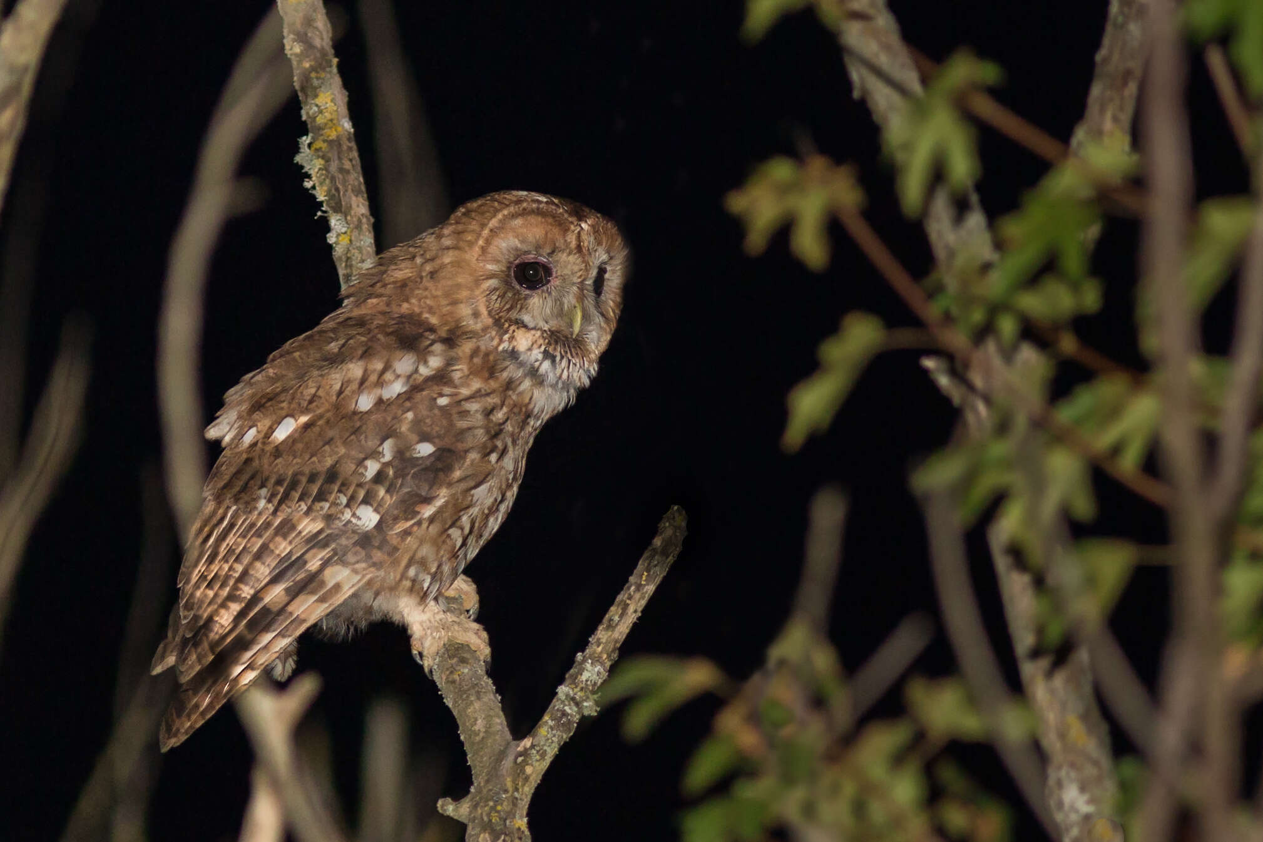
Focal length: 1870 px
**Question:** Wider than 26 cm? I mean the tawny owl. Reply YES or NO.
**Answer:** NO

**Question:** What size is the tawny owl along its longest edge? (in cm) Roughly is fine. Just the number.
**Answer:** 36

